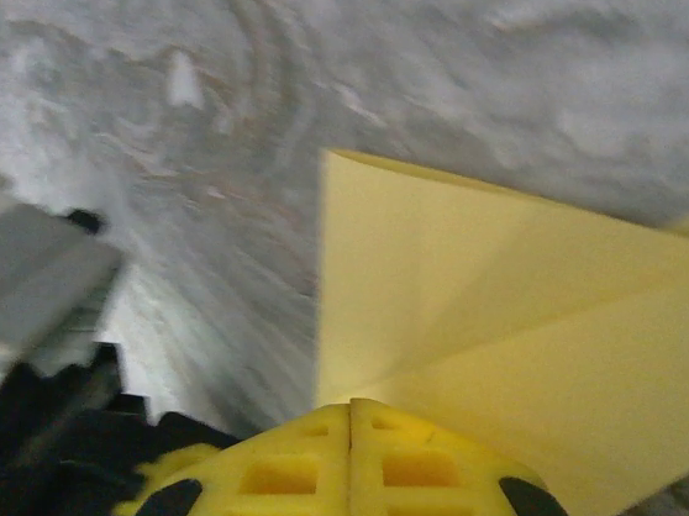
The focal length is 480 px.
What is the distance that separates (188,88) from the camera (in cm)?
15.1

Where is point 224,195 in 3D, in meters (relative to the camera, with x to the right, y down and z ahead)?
(-0.037, -0.019, 0.148)

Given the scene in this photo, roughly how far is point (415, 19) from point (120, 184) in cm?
16.6

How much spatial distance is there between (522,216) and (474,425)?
40 millimetres

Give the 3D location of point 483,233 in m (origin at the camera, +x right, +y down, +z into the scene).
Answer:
(0.024, -0.004, 0.082)

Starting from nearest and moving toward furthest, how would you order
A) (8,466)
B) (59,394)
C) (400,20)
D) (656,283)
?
1. (656,283)
2. (400,20)
3. (8,466)
4. (59,394)

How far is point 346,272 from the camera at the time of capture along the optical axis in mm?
111

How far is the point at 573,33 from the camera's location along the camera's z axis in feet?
0.22

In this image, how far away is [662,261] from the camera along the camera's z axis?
0.207 ft

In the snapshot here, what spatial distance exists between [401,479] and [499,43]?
2.76 inches

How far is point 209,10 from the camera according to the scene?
0.14 m

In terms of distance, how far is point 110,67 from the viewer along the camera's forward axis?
0.20 metres

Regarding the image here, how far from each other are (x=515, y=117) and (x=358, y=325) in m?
0.06

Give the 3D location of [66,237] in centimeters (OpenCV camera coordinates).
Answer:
(-5.4, -0.4, 9.2)

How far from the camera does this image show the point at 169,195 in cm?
17.5

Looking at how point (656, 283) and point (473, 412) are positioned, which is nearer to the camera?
point (656, 283)

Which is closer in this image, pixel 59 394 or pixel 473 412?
pixel 473 412

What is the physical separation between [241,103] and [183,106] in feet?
0.12

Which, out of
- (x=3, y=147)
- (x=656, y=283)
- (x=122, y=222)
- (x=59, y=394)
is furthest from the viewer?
(x=3, y=147)

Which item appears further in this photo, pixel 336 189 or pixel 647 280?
pixel 336 189

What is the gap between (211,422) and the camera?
0.18 m

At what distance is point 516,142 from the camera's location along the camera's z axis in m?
0.08

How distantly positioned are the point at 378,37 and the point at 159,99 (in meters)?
0.10
